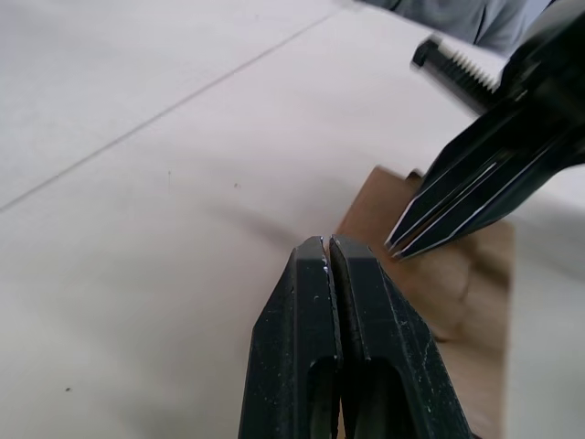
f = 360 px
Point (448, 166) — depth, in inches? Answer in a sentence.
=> The range from the camera to point (448, 166) is 4.7 inches.
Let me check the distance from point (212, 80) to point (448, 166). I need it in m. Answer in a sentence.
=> The distance separating point (212, 80) and point (448, 166) is roughly 0.227 meters.
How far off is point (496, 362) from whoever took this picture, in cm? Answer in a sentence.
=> From the lens, point (496, 362) is about 11.2 centimeters away.
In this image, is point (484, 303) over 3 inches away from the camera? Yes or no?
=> yes
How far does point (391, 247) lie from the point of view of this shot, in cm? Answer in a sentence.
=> The camera sees point (391, 247) at a depth of 11.0 centimeters.
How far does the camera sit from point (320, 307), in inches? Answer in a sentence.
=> Seen from the camera, point (320, 307) lies at a depth of 2.5 inches.
